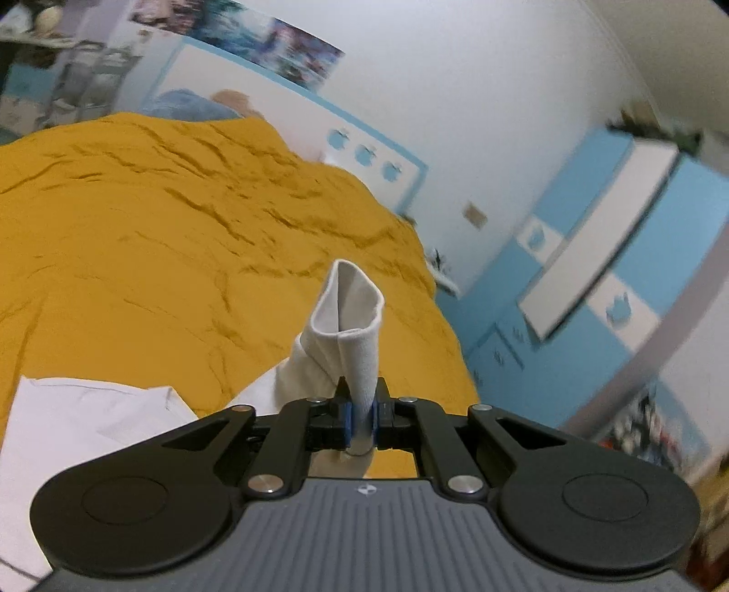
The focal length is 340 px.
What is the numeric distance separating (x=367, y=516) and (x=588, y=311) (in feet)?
5.717

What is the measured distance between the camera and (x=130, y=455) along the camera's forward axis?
0.061 meters

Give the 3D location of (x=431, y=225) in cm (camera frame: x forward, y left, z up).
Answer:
(190.2, -39.1, 48.6)

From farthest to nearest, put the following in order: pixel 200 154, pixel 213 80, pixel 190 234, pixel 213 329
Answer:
1. pixel 213 80
2. pixel 200 154
3. pixel 190 234
4. pixel 213 329

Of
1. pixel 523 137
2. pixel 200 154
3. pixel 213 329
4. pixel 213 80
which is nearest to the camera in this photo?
pixel 213 329

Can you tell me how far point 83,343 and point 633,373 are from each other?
184.8 centimetres

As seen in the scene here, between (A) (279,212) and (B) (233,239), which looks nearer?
(B) (233,239)

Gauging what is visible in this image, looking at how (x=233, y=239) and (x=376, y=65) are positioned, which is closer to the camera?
(x=233, y=239)

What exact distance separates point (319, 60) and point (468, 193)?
1.105 meters

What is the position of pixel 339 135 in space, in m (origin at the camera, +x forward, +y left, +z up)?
(1.523, 0.124, 0.862)

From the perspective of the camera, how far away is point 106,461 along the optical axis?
5.6 cm

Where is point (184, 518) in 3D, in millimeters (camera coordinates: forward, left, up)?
(49, 34, -40)

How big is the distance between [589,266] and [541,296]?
0.337 m

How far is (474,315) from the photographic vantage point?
2.140m

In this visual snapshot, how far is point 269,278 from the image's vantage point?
687 mm

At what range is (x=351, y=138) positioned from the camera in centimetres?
154.1

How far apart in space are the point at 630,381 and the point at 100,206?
6.640ft

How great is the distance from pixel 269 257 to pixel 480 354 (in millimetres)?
1585

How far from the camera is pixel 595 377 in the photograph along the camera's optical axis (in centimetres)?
127.5

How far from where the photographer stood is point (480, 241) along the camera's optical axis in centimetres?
200.8

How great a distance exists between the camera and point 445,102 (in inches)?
59.47

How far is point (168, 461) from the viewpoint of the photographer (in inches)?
2.48
